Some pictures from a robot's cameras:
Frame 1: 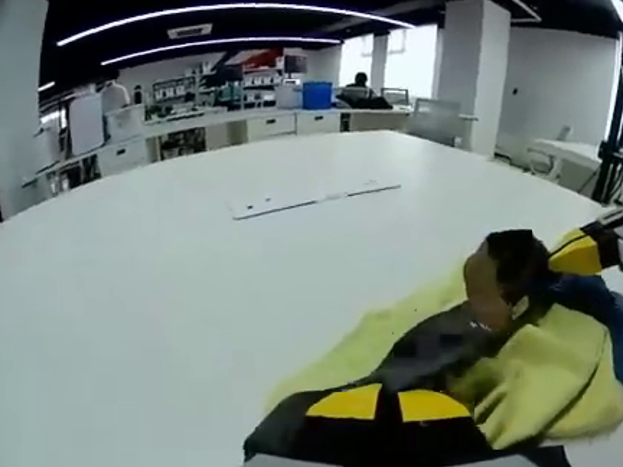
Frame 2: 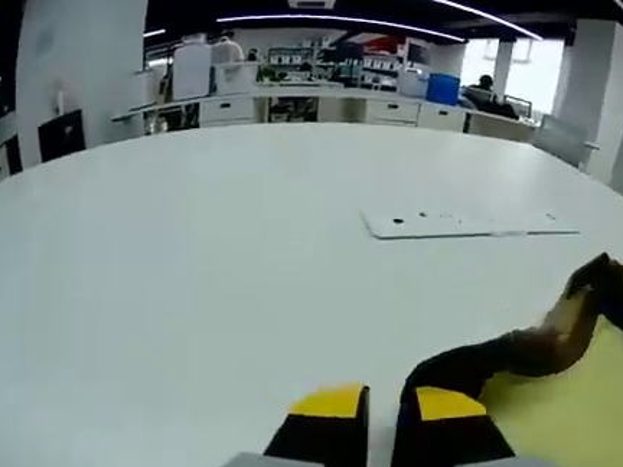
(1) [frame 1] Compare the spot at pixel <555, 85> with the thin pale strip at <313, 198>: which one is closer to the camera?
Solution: thin pale strip at <313, 198>
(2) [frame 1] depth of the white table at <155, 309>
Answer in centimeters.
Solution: 25.5
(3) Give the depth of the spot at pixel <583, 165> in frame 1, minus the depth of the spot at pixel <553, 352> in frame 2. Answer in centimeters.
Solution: 127.0
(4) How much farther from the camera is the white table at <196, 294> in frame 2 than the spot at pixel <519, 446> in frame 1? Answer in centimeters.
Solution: 10.1
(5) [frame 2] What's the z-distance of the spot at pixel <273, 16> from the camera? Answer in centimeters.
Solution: 508.1
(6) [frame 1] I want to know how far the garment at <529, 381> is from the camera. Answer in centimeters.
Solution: 13.3
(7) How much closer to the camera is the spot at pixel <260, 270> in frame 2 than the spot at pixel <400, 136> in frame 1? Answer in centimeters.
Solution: 85.3
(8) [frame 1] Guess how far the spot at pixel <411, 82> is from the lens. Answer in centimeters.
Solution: 511.7
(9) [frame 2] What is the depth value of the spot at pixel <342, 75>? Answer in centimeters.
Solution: 510.5
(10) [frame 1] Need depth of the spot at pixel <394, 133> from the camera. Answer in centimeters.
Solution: 112.7
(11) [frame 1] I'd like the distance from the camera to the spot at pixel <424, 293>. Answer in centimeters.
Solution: 24.5
